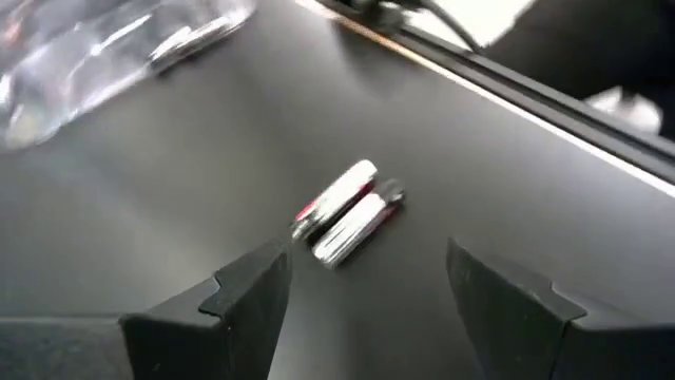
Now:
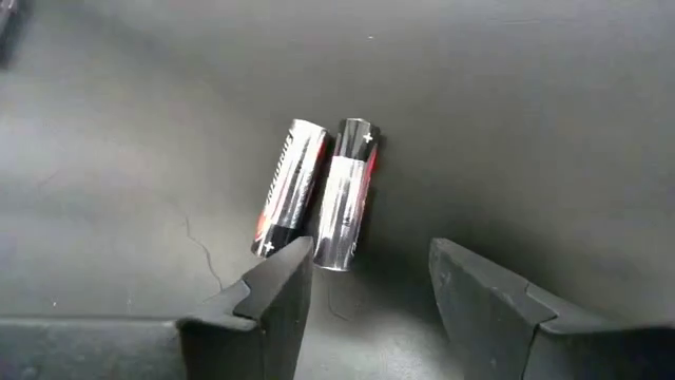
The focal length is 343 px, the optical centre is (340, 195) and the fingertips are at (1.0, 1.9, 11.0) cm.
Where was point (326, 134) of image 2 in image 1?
[373, 179]
